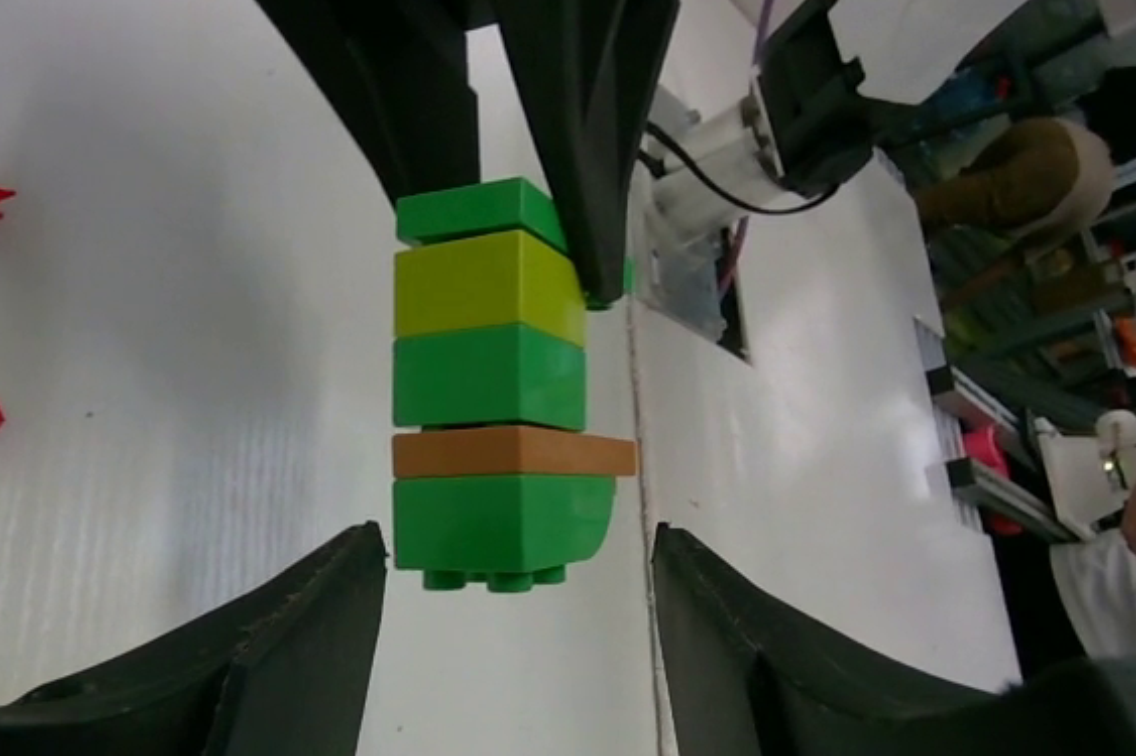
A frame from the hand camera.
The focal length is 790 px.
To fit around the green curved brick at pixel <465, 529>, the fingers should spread two centimetres.
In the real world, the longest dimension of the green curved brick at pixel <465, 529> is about five centimetres.
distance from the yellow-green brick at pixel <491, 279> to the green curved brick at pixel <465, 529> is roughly five centimetres
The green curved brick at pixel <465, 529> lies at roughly sixteen centimetres from the camera.
